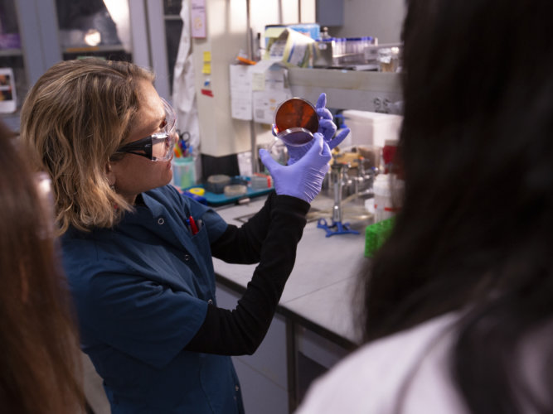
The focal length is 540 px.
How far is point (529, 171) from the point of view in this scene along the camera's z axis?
430 millimetres

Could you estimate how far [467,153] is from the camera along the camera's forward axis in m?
0.47

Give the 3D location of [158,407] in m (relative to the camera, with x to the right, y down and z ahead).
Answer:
(-0.28, 0.49, 1.30)

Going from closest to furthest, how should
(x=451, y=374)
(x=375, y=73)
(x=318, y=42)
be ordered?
(x=451, y=374) < (x=375, y=73) < (x=318, y=42)

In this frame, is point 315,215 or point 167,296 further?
point 315,215

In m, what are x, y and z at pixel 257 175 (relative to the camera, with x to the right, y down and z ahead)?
(-0.10, -0.16, 2.78)

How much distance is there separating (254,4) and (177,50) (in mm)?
896

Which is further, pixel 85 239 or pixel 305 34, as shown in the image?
pixel 305 34

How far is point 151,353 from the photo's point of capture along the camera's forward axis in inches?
47.2

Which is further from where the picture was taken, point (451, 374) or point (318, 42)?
point (318, 42)

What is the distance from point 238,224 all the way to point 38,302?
1665 millimetres

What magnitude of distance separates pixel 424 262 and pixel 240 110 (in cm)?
229

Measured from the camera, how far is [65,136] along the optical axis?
1178mm

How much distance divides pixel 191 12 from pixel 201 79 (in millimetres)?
329

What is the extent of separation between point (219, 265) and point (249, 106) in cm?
100

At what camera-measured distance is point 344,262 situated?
1.96m

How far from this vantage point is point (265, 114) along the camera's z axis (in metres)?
2.58

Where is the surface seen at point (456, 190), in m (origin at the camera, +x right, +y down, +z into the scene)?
(0.16, -0.01, 0.48)

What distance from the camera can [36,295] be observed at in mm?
651

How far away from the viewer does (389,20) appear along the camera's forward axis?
3.18 meters

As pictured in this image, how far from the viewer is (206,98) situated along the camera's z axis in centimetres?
278

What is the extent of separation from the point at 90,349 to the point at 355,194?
5.34 feet

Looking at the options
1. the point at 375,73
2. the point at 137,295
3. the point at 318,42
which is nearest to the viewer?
the point at 137,295
